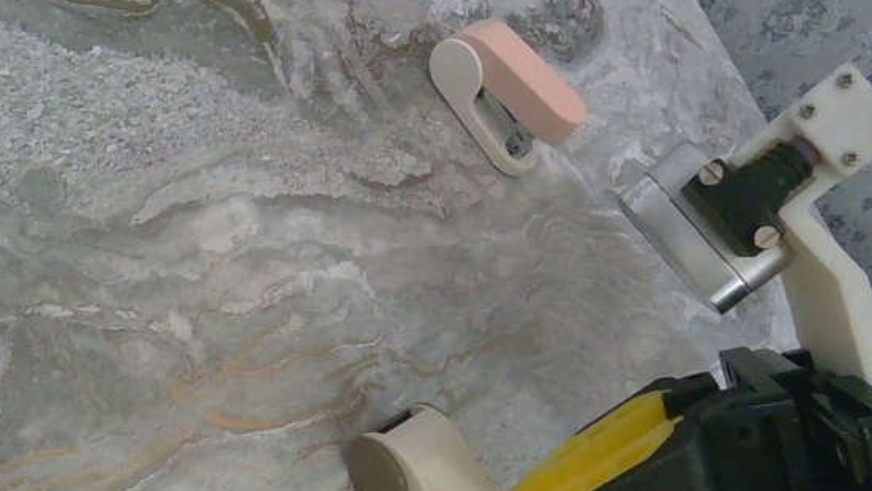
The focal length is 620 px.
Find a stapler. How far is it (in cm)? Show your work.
Position in the image: (503, 92)
Opposite edges: (458, 32), (547, 143)
Span in pixels = √((547 - 458)² + (143 - 32)²) = 142 px
Physical span ≈ 5.8 cm
Distance = focal length × physical span / span in pixels = 620 × 5.8 / 142 = 25.3 cm
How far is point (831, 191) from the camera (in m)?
0.554
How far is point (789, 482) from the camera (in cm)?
13.6
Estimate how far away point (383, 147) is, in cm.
24.5
